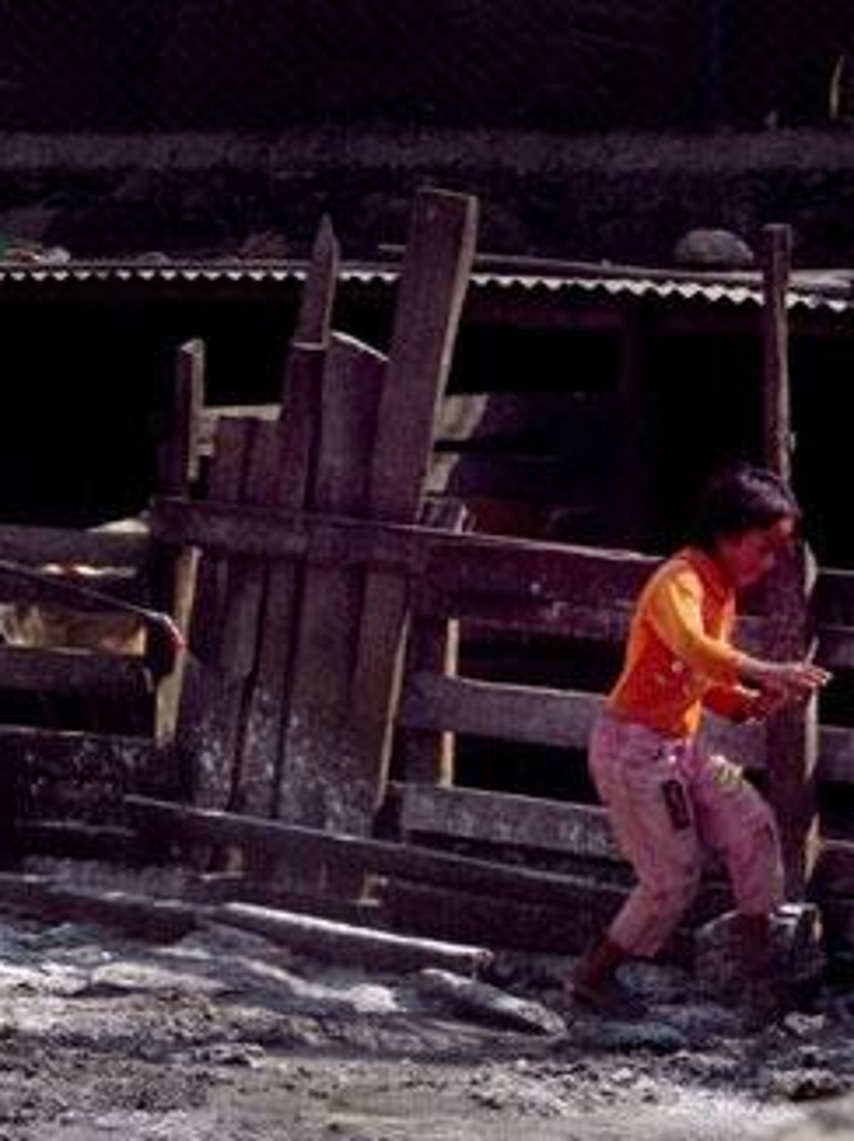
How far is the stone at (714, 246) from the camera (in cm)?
1366.0
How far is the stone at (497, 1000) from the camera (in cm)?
953.5
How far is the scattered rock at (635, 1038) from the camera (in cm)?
928.1
